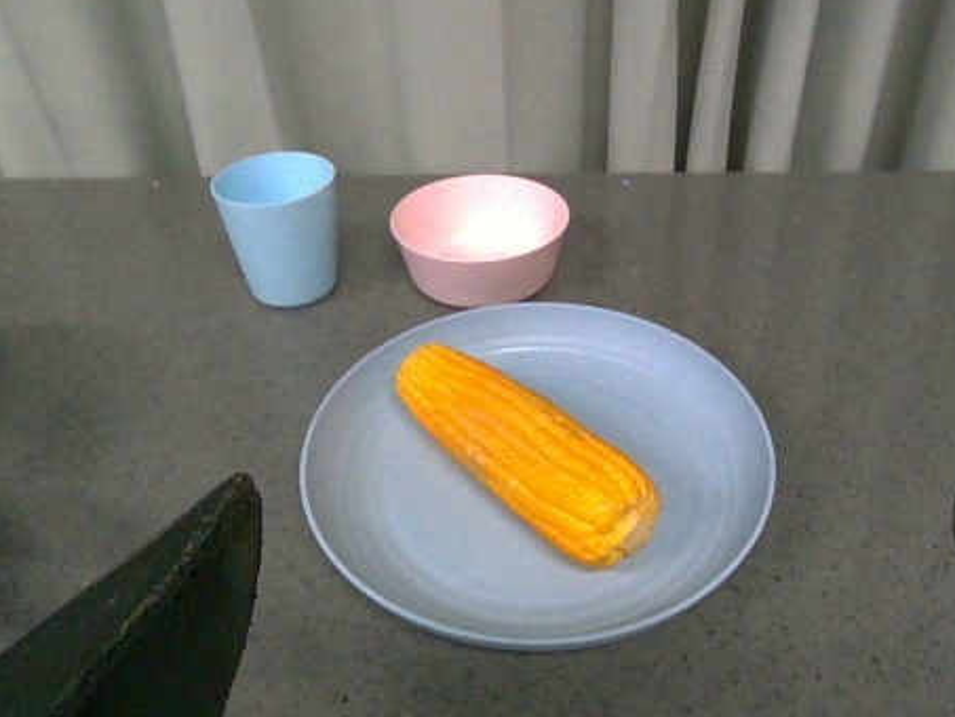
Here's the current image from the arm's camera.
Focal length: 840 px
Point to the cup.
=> (x=277, y=226)
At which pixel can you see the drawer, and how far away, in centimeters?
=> drawer not visible
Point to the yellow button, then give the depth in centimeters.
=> yellow button not visible
